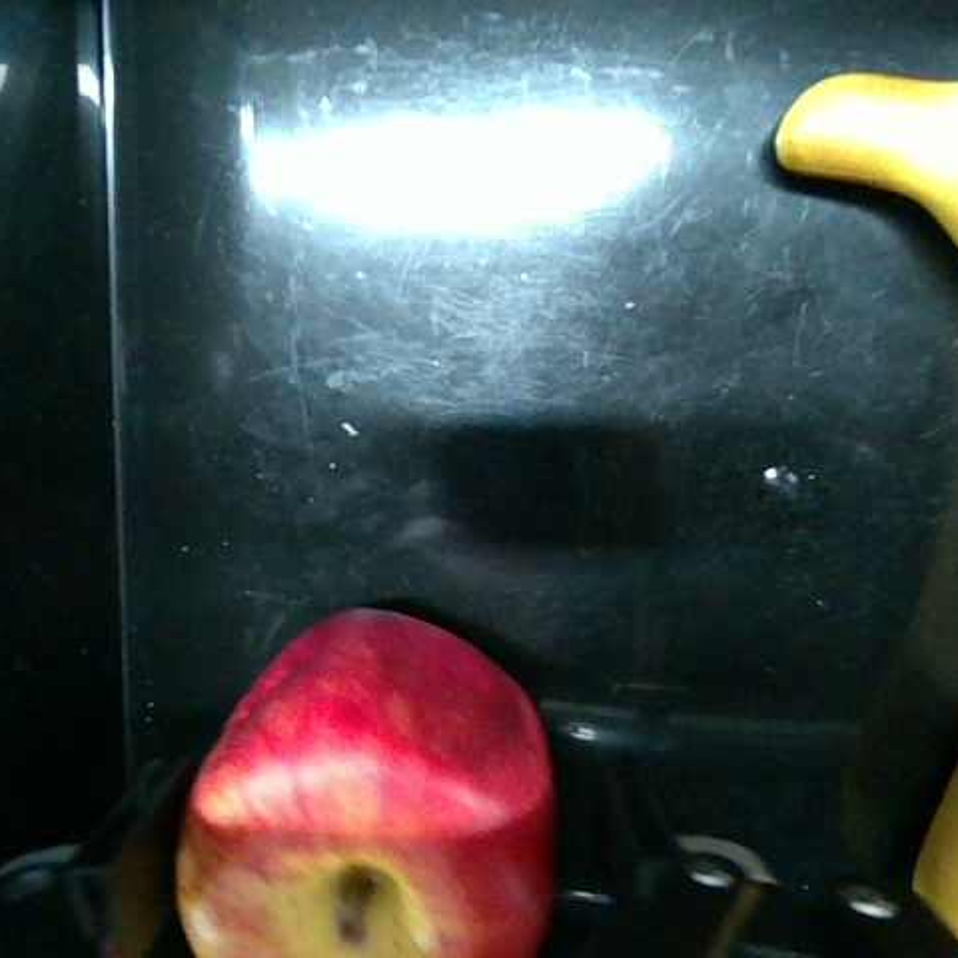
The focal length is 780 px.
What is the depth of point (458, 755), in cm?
12.5
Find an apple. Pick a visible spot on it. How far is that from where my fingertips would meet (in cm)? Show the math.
Where the fingertips would meet: at (398, 780), depth ≈ 16.4 cm
Apple: at (372, 807), depth ≈ 11.7 cm
Ahead = object depth - fingertip depth = 11.7 - 16.4 = -4.7 cm
Right of the fingertips ≈ -0.1 cm
Down from the fingertips ≈ -1.4 cm
Distance = √(ahead² + right² + down²) = √((-4.7)² + (-0.1)² + (-1.4)²) = 4.9 cm
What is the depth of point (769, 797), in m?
0.181
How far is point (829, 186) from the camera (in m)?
0.151
